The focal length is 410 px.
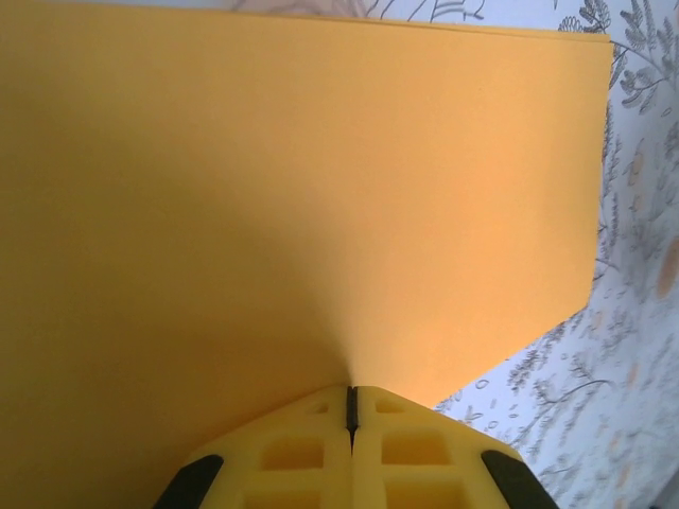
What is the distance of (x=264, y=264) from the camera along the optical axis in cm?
7.2

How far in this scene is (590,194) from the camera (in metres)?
0.147

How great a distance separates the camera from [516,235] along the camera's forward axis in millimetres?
122

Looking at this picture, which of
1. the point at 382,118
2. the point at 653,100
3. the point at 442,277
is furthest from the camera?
the point at 653,100

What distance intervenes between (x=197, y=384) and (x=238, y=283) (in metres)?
0.019

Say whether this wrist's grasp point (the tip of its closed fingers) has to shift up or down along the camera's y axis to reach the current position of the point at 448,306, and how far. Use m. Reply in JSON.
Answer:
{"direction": "up", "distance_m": 0.021}

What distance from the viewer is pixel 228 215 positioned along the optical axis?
6.7cm

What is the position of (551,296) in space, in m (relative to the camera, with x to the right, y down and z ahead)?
(0.074, 0.015, 0.147)

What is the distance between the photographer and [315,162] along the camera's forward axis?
0.074m

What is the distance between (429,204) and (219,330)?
54 mm

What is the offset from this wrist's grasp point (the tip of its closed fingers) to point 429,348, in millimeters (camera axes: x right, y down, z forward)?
(21, -10, 14)

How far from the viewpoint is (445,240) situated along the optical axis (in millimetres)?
101

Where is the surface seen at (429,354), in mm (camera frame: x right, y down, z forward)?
(22, 26, 108)

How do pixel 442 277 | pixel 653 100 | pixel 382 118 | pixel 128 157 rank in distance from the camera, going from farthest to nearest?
1. pixel 653 100
2. pixel 442 277
3. pixel 382 118
4. pixel 128 157

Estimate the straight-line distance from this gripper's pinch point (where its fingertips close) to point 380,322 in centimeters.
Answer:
2.0

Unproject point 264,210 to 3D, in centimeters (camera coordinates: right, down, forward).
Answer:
(-1.3, -0.8, 7.0)

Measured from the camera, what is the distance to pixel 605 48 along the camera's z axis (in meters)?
0.130

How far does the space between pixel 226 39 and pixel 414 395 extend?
0.298ft

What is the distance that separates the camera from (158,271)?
0.062 metres

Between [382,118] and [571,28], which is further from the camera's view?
[571,28]

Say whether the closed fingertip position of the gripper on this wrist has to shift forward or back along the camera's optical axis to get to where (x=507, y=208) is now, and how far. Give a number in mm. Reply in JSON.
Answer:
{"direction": "forward", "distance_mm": 21}

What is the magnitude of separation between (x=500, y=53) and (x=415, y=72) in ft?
0.098

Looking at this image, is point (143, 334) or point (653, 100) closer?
point (143, 334)

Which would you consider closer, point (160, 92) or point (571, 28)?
point (160, 92)

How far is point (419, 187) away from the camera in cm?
9.2

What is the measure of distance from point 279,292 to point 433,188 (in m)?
0.043

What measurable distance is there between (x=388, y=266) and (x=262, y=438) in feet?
0.141
